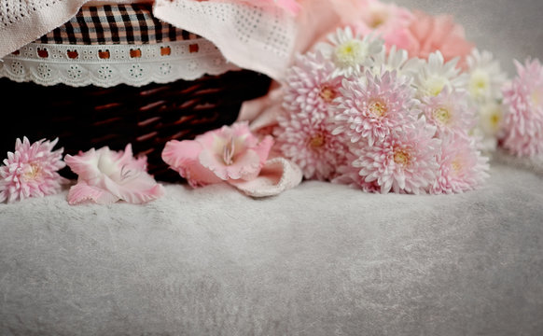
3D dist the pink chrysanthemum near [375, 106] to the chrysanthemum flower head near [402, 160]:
49 millimetres.
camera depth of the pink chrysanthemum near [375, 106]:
677 millimetres.
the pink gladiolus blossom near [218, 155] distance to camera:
722 millimetres.
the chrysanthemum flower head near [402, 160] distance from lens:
681 millimetres.
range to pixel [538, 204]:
649 millimetres.
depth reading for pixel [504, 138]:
791 millimetres.
